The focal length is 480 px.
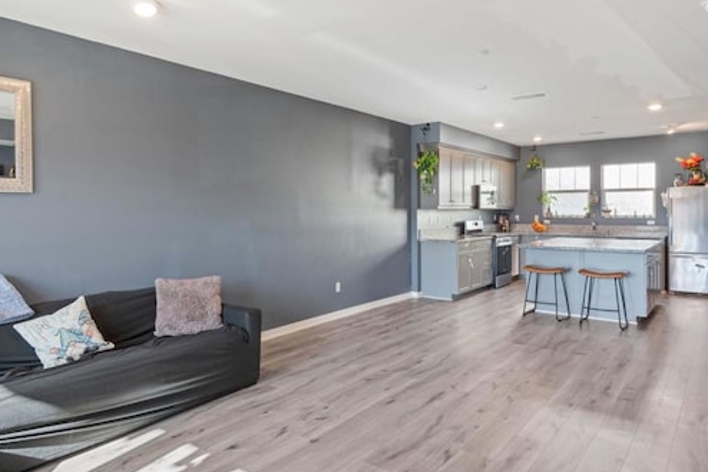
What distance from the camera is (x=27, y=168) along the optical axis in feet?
10.7

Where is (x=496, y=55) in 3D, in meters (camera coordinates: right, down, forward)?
(1.19, -1.52, 3.98)

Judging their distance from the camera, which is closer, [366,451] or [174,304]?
[366,451]

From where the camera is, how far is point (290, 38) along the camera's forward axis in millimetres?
3586

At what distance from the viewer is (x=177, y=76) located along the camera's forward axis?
4.18 m

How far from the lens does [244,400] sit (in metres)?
3.46

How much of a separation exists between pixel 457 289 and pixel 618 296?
81.2 inches

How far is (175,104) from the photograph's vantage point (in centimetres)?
418

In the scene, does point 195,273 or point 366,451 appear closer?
point 366,451

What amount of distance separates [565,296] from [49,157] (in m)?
5.65

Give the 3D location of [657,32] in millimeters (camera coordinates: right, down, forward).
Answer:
(2220, -1494, 3492)

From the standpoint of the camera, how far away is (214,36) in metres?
3.53

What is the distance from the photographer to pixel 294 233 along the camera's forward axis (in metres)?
5.36

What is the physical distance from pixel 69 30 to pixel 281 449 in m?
3.22

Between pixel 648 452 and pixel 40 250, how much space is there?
159 inches

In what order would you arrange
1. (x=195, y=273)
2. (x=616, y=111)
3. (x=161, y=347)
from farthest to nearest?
(x=616, y=111)
(x=195, y=273)
(x=161, y=347)

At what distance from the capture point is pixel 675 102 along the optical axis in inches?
225

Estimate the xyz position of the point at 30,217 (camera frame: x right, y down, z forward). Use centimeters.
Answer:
(-226, -13, 332)

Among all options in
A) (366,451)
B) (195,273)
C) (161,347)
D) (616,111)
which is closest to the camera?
(366,451)

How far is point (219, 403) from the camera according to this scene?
3.41m

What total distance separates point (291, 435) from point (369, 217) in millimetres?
3842

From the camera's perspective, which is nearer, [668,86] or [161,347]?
[161,347]

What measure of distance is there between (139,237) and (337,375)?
1983 millimetres
